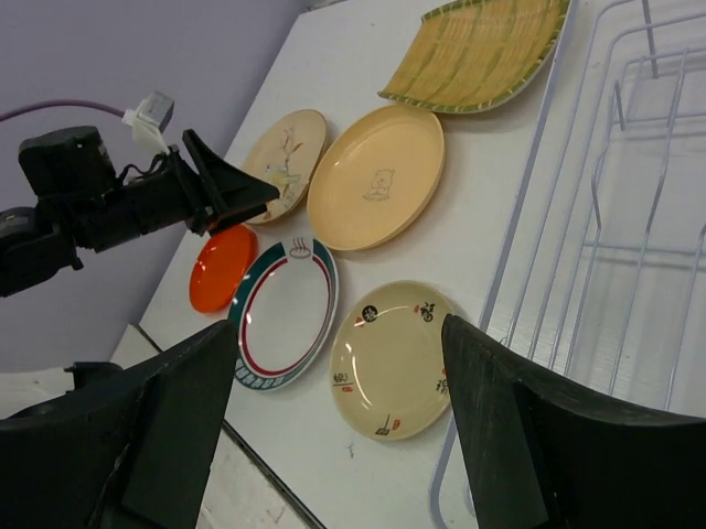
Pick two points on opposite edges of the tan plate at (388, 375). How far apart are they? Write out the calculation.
Physical span ≈ 15.0 cm
Edges: (388, 439), (392, 284)
Span in the image = √((392 − 388)² + (439 − 284)²) = 155 px
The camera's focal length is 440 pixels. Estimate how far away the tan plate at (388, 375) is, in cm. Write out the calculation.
Depth = focal length × physical span ÷ span in the image = 440 × 15.0 ÷ 155 = 42.6 cm
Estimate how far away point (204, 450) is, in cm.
11.4
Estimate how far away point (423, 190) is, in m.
0.48
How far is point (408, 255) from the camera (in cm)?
46.5
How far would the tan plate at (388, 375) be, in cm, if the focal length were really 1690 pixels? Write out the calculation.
Depth = focal length × physical span ÷ span in the image = 1690 × 15.0 ÷ 155 = 163.5 cm
